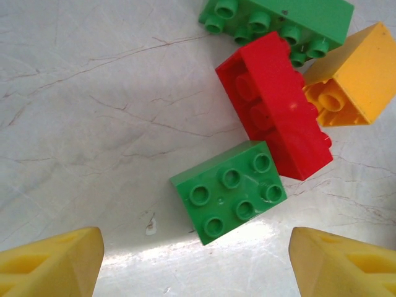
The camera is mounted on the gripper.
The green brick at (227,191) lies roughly 2.8 centimetres from the fingertips.
